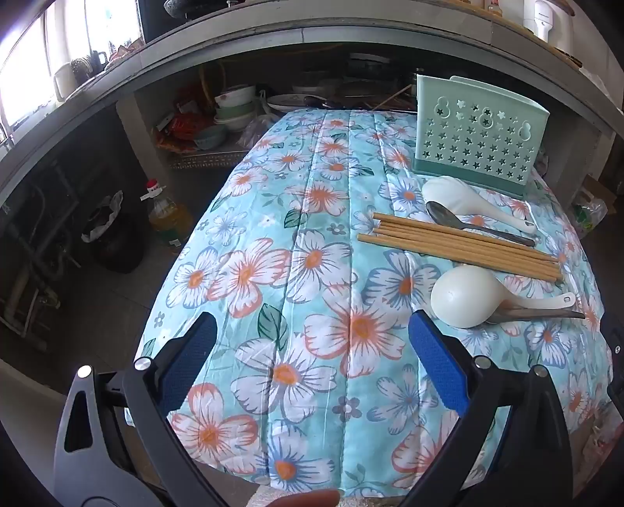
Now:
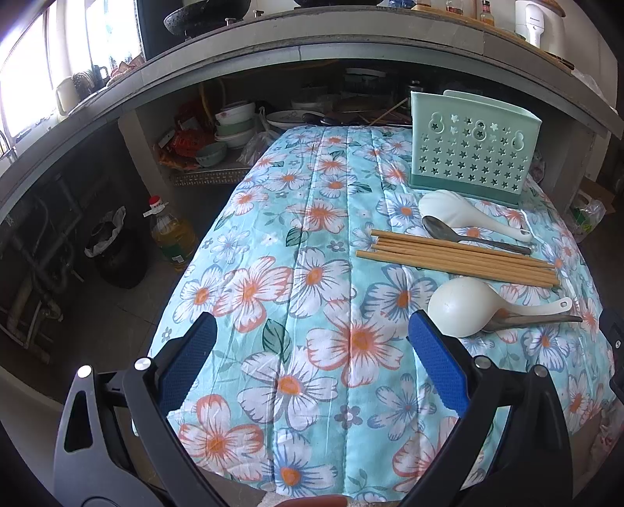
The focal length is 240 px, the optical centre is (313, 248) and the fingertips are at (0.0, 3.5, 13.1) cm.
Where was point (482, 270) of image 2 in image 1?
[486, 259]
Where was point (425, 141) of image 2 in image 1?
[430, 125]
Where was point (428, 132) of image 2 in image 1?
[433, 117]
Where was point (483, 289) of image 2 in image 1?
[487, 279]
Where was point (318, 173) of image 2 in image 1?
[319, 155]
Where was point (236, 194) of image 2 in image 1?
[234, 175]
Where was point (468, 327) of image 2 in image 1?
[472, 318]
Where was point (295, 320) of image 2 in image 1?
[292, 305]
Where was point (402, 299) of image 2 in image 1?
[405, 286]
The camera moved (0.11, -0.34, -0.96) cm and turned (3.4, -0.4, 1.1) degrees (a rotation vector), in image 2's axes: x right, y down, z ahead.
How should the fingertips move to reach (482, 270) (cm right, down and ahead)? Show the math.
In image 1: (486, 259)
Lens distortion: too large to triangulate
Estimated depth ~ 19.9 cm
Right of the camera ~ 17.1 cm
Down from the camera ~ 2.2 cm
Offset = (right, down, depth) - fingertips = (17.1, 2.2, 19.9) - (0.0, 3.5, 13.1) = (17.1, -1.3, 6.8) cm
Between the fingers? no
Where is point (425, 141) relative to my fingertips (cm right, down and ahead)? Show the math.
In image 1: (430, 125)
Lens distortion: too large to triangulate
Estimated depth ~ 26.8 cm
Right of the camera ~ 14.7 cm
Down from the camera ~ -14.1 cm
Offset = (right, down, depth) - fingertips = (14.7, -14.1, 26.8) - (0.0, 3.5, 13.1) = (14.7, -17.6, 13.7) cm
Between the fingers? no
